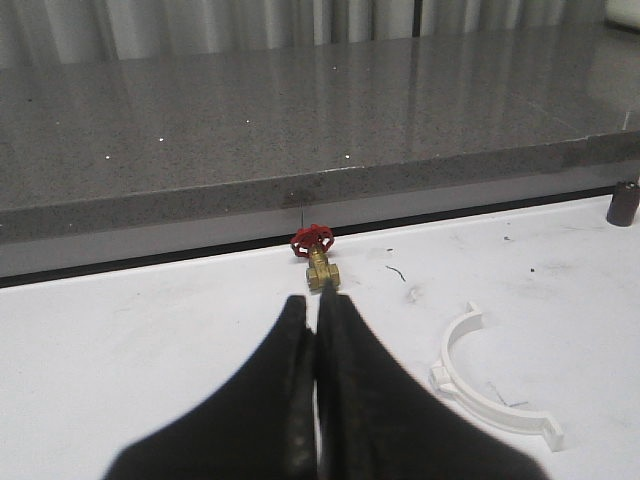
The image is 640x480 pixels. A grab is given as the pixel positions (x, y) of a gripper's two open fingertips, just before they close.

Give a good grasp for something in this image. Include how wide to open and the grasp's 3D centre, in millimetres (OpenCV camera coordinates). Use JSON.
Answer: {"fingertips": [[419, 385], [466, 377]], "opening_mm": 42, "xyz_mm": [105, 140, 422]}

